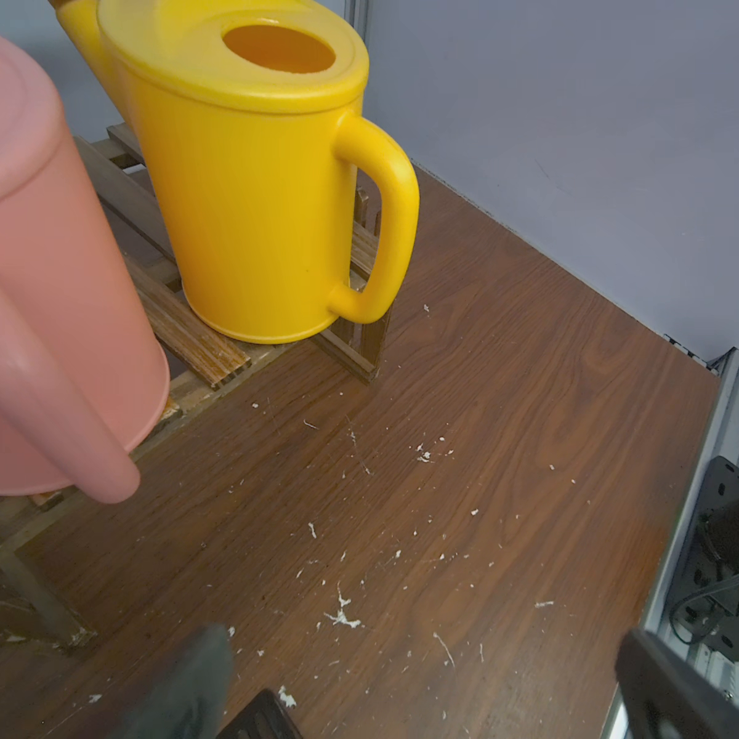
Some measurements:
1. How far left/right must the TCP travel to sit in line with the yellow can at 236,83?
Left 64 millimetres
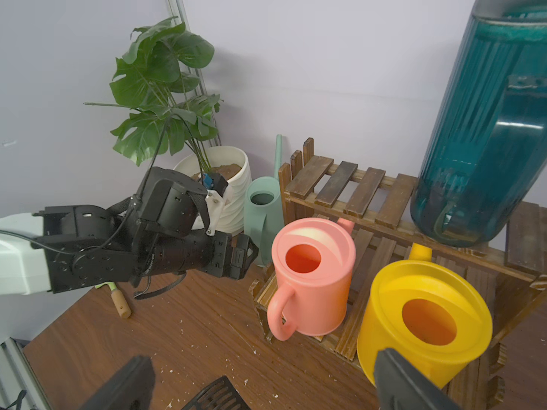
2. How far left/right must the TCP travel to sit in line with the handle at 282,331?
Right 29 millimetres
